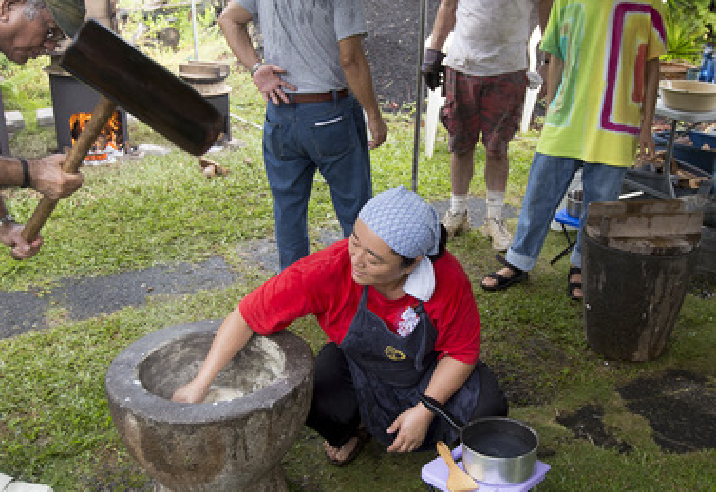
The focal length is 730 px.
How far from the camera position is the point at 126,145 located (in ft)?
22.0

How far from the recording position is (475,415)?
8.38 ft

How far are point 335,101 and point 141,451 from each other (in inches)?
74.0

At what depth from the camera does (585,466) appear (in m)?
2.88

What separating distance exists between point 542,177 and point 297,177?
55.5 inches

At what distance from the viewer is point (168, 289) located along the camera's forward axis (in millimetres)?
4238

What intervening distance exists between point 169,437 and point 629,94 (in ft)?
9.50

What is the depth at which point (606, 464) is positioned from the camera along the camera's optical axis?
2891 mm

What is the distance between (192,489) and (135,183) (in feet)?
13.3

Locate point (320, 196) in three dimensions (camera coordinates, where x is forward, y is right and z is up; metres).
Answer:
(5.72, -0.30, 0.39)

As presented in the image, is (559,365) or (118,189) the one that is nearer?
(559,365)

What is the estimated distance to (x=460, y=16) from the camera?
14.8 ft

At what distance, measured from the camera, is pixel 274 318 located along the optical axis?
7.83 feet

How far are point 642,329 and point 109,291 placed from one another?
9.44 feet

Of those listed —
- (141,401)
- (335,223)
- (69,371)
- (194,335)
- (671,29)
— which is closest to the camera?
(141,401)

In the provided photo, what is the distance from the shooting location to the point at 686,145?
5789 millimetres

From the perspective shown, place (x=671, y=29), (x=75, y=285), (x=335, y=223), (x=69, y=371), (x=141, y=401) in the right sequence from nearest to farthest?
(x=141, y=401), (x=69, y=371), (x=75, y=285), (x=335, y=223), (x=671, y=29)

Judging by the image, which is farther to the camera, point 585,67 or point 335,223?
point 335,223

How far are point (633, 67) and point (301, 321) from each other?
2.21 meters

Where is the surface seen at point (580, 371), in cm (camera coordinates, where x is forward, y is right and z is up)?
(356, 106, -60)

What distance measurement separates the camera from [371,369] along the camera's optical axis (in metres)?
2.65

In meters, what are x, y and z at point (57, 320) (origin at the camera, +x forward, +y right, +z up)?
(3.86, -1.61, -0.40)

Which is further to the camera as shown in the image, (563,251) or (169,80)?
(563,251)
